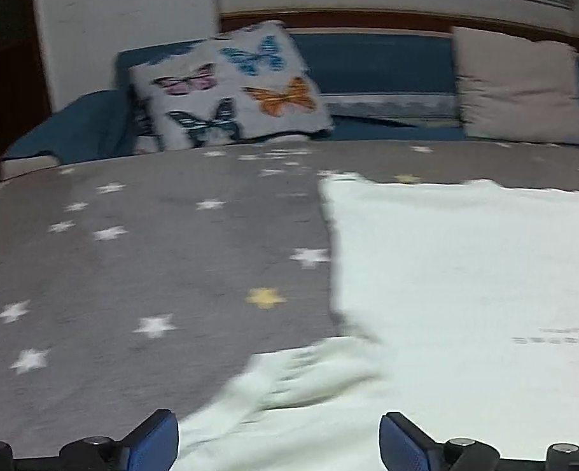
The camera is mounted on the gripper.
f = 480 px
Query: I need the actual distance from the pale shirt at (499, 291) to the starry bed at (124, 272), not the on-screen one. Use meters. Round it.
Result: 0.29 meters
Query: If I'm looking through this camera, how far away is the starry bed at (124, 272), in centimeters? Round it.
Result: 36 centimeters
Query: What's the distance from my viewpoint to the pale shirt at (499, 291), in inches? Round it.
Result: 13 inches
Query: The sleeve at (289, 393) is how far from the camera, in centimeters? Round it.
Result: 22 centimeters
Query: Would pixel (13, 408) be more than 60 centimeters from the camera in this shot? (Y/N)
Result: N
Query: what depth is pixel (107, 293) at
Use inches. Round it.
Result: 13 inches
